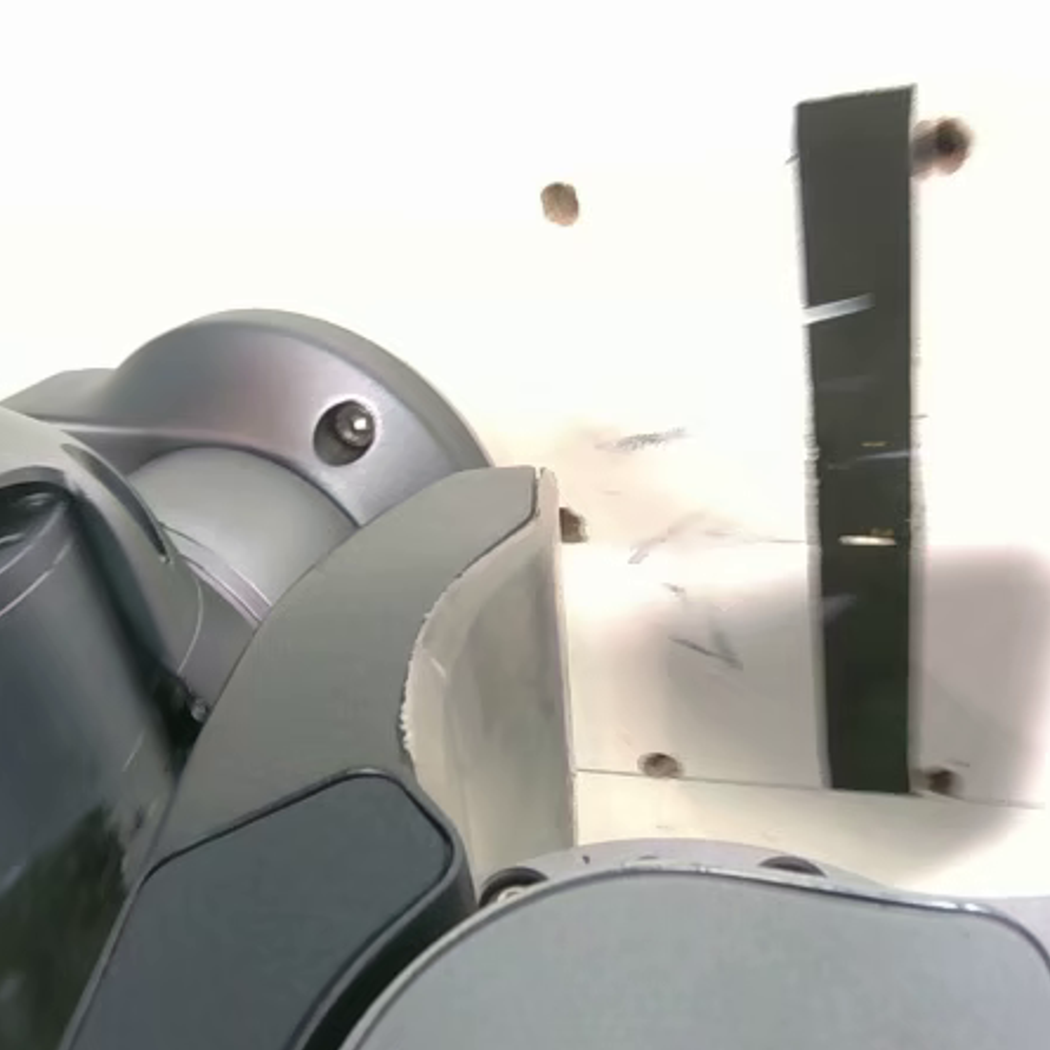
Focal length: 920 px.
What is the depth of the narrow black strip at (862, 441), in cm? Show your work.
True span ~ 1.9 cm
Endpoints: (811, 442), (915, 441)
Apparent span = sqrt((915 - 811)**2 + (442 - 441)**2) = 104 px
Distance from the camera = focal length * true span / apparent span = 920 * 1.9 / 104 = 16.8 cm
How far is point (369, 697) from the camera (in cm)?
8.1
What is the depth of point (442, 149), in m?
0.171
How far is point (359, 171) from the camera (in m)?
0.178
